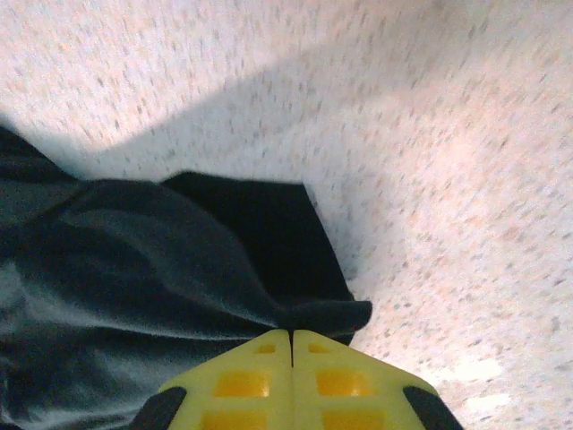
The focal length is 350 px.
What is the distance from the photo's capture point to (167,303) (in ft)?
0.595

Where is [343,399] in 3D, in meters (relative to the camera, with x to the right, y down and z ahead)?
(0.010, 0.031, 0.060)

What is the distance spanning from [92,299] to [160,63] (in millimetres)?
156

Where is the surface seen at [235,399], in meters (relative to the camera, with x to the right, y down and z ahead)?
(-0.009, 0.031, 0.060)

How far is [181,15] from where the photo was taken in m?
0.226

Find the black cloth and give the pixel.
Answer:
[295,309]

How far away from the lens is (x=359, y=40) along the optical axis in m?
0.204

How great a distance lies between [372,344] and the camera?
0.216m

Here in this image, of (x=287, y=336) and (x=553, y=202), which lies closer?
(x=287, y=336)

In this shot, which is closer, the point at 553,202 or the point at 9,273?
the point at 553,202

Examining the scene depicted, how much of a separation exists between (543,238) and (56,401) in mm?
314

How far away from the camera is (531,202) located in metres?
0.192

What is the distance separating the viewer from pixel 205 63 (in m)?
0.225

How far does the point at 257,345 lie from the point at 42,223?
23.3 centimetres

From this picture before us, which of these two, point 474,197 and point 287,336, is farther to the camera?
point 474,197

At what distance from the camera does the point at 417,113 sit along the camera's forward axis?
0.658 ft

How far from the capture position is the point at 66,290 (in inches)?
8.34

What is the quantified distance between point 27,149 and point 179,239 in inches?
6.30
